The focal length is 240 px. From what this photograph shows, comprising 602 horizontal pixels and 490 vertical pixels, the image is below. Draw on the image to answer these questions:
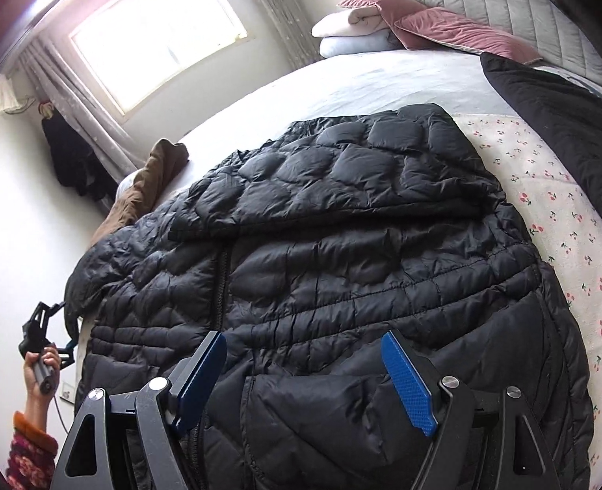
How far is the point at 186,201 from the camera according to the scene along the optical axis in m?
0.301

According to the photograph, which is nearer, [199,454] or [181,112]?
[199,454]

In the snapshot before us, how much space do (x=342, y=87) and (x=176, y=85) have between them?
6.167ft

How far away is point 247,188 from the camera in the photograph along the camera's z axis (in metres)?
0.270

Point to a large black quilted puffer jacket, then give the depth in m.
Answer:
[343, 275], 0.184 m

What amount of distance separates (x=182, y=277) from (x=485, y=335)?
0.287 metres

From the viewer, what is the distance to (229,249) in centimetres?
26.0

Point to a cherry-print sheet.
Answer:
(560, 212)

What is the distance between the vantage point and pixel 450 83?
41.6 cm

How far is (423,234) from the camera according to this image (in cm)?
17.2

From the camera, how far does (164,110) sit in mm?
1684

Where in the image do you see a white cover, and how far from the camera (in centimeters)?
[343,86], 61.1 centimeters

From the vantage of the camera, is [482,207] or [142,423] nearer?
[142,423]

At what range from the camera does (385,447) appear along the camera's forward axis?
0.250 feet

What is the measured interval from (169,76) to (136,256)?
85.67 inches

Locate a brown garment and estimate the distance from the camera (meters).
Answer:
(146, 185), 0.552 meters

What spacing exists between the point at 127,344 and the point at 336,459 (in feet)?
0.932

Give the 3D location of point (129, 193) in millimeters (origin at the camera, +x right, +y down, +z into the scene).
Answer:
(-497, -161, 566)

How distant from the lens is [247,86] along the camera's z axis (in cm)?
190.6

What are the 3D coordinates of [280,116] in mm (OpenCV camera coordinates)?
(-55, -348, 590)

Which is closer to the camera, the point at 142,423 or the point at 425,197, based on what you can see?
the point at 142,423
